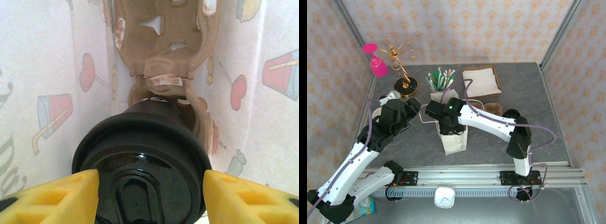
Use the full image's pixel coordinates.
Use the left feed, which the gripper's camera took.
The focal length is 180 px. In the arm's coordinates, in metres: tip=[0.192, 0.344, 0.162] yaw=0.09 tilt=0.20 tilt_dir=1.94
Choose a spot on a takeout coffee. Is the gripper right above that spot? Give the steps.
Takeout coffee: at (140, 140)
Going straight down, the gripper lands at: (152, 179)
Offset right in the picture ≈ -0.006 m
Offset up in the picture ≈ 0.023 m
Picture right, in the arm's axes = (cos(yaw), sin(yaw)) = (cos(0.09), sin(0.09)) = (0.996, 0.090)
Picture up, in the arm's axes = (-sin(yaw), cos(yaw)) = (-0.090, 0.996)
Move = offset right × picture right + offset up × picture up = -0.006 × (0.996, 0.090) + 0.023 × (-0.090, 0.996) = (-0.008, 0.022) m
New position = tip + move = (0.192, 0.344) + (-0.008, 0.022) = (0.184, 0.366) m
Length of the move = √((-0.008)² + 0.022²) = 0.023 m
Lined up (within 0.02 m)? 0.023 ≥ 0.02, so no
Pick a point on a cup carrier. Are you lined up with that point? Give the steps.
Cup carrier: at (163, 37)
Going straight down, the gripper lands at: (152, 179)
Offset right in the picture ≈ 0.005 m
Offset up in the picture ≈ 0.082 m
Picture right, in the arm's axes = (cos(yaw), sin(yaw)) = (cos(0.09), sin(0.09)) = (0.996, 0.090)
Picture up, in the arm's axes = (-sin(yaw), cos(yaw)) = (-0.090, 0.996)
Move = offset right × picture right + offset up × picture up = 0.005 × (0.996, 0.090) + 0.082 × (-0.090, 0.996) = (-0.002, 0.082) m
New position = tip + move = (0.192, 0.344) + (-0.002, 0.082) = (0.190, 0.426) m
Length of the move = √((-0.002)² + 0.082²) = 0.082 m
Lined up (within 0.02 m)? 0.082 ≥ 0.02, so no
